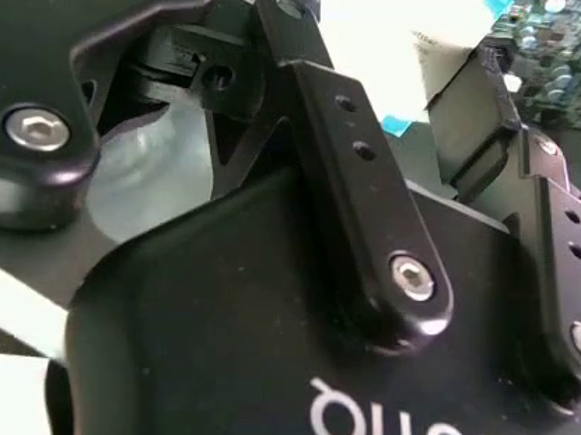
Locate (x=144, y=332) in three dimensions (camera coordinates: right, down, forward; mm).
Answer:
(-13, 10, 52)

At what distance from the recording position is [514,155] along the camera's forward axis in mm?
107

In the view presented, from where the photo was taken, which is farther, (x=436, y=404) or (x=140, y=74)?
(x=140, y=74)

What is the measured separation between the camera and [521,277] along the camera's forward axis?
7.9cm

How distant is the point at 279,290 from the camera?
61 mm

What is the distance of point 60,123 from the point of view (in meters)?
0.06

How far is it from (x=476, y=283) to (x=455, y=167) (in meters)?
0.06

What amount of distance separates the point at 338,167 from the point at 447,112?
0.08 metres

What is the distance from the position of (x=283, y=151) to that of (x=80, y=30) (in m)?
0.03

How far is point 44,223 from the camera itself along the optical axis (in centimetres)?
6.4

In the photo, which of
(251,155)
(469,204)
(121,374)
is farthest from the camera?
(469,204)

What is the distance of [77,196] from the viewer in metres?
0.06

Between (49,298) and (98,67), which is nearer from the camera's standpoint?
(49,298)

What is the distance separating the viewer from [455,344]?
0.07 m

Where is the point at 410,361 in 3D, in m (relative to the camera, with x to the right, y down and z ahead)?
(0.013, 0.016, 0.061)

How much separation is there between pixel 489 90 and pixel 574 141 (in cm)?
20.4

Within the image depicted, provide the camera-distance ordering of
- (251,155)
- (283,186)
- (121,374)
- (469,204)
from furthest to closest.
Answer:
(469,204) > (251,155) > (283,186) > (121,374)

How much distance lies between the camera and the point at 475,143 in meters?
0.12

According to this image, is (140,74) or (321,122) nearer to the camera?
(321,122)

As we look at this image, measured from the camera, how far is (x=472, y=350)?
2.60 inches

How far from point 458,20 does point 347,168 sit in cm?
7.7

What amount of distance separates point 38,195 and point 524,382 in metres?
0.06

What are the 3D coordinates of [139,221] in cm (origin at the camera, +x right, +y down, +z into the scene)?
(-6.0, 0.2, 22.5)
